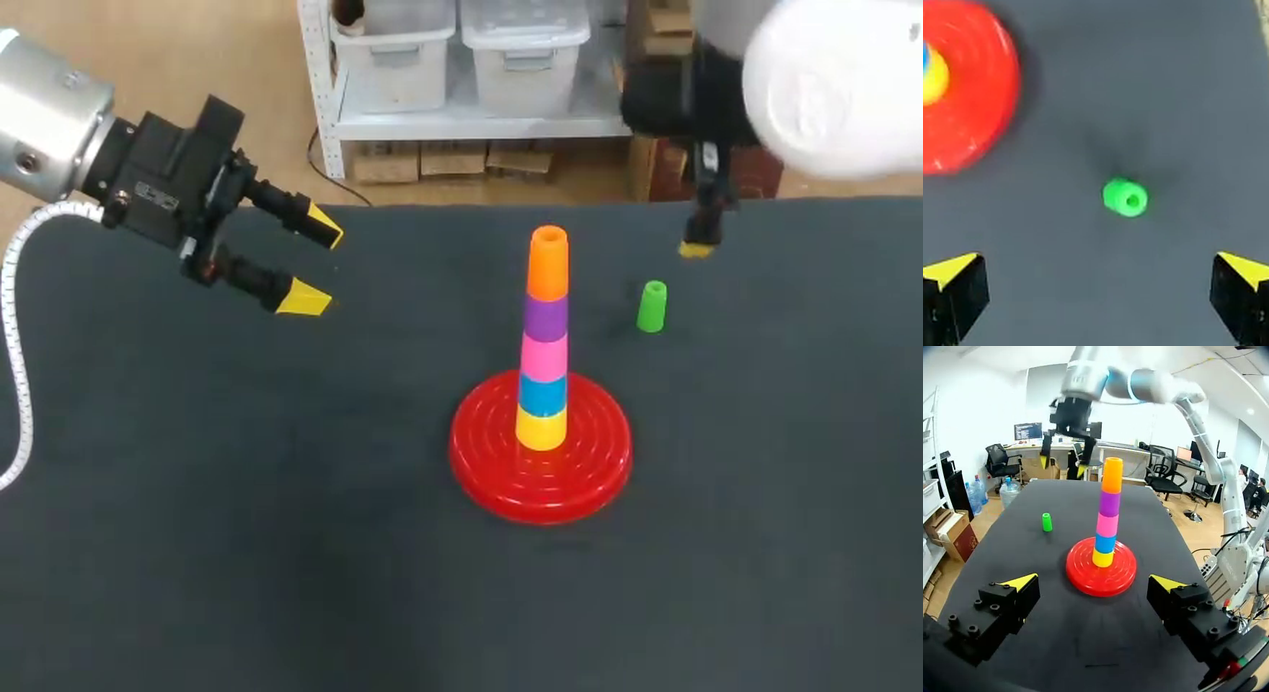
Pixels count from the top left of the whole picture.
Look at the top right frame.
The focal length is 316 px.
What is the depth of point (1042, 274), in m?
0.28
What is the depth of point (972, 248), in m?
0.27
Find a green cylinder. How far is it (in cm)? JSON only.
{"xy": [1127, 196], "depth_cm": 24.4}
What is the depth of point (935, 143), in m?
0.24
